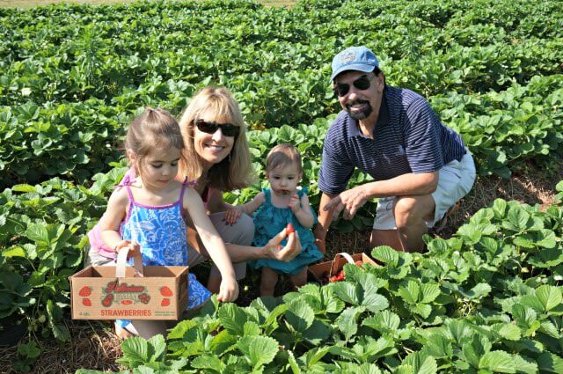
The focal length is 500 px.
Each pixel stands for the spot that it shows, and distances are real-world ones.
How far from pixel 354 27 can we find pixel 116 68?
6402 mm

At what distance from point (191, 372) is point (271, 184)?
4.48ft

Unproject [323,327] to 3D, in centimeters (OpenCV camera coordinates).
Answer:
(18, 59, 212)

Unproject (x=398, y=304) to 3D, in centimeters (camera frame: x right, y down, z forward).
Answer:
(56, 56, 241)

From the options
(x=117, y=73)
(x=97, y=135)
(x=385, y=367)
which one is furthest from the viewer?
(x=117, y=73)

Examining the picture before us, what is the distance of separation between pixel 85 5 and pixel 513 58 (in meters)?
11.4

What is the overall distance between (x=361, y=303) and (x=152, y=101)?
353 cm

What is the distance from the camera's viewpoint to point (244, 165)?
2.95m

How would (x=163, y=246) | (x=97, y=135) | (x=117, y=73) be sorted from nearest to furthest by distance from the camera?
(x=163, y=246), (x=97, y=135), (x=117, y=73)

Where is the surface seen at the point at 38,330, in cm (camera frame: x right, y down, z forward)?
(-133, 79, 277)

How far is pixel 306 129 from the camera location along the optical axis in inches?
175

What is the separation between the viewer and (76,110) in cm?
482

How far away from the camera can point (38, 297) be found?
8.97 feet

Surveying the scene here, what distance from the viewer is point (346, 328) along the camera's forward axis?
2131mm

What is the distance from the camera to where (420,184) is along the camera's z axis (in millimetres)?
3146

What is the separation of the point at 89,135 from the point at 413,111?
9.39 feet

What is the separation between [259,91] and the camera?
213 inches

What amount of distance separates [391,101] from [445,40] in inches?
301

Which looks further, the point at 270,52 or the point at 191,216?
the point at 270,52

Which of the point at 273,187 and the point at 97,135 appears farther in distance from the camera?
the point at 97,135

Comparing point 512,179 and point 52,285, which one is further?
point 512,179

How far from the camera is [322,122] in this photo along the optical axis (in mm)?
4715

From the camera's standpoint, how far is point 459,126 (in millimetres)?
4469
